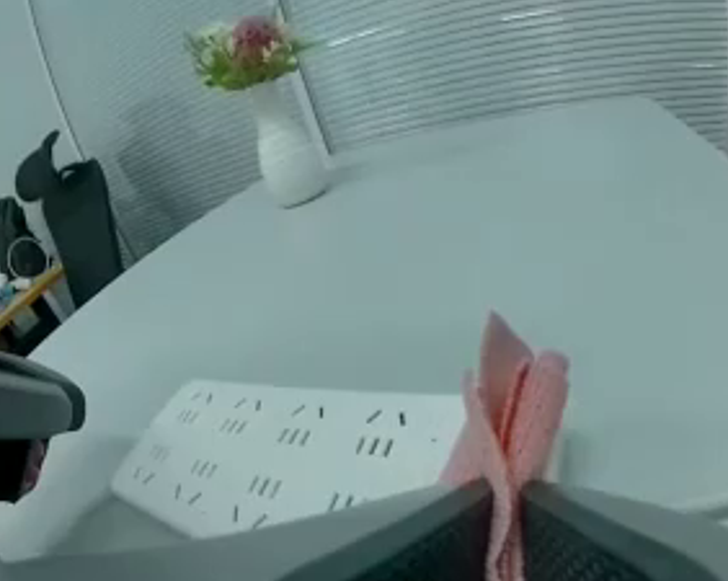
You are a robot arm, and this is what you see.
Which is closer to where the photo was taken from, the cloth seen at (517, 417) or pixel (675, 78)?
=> the cloth seen at (517, 417)
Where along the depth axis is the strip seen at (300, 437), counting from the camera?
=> 7.0 inches
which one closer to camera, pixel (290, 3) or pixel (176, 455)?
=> pixel (176, 455)
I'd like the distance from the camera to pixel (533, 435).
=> 3.7 inches
